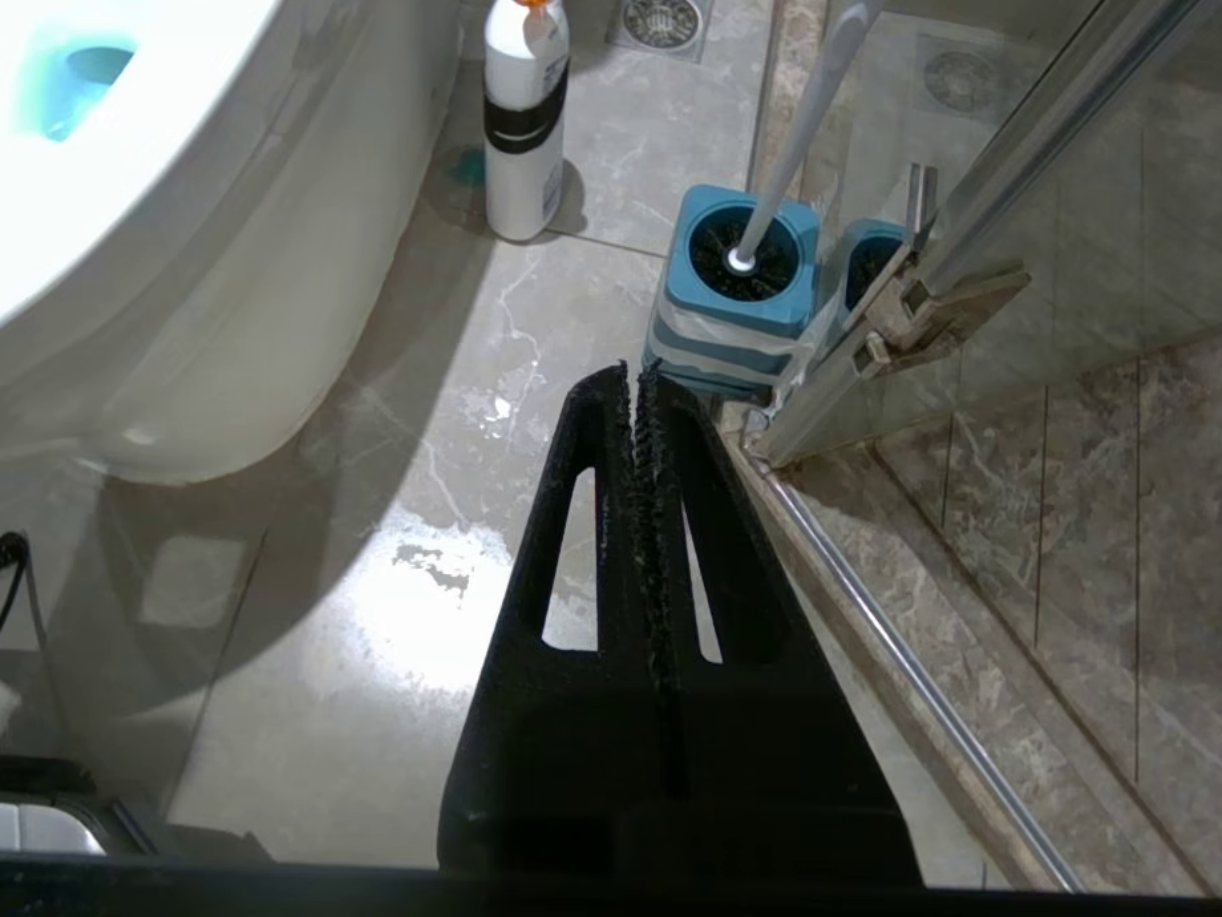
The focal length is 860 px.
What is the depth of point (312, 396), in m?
0.73
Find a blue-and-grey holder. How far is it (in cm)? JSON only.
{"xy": [739, 293], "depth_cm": 60.1}
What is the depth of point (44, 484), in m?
0.73
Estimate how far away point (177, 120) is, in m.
0.34
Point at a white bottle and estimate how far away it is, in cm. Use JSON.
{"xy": [523, 108], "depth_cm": 63.3}
